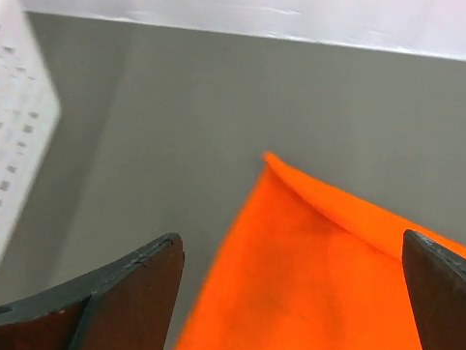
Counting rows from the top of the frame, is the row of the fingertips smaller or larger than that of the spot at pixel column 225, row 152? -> larger
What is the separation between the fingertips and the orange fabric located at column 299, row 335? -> ~2.8 inches
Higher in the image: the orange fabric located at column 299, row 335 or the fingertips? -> the fingertips
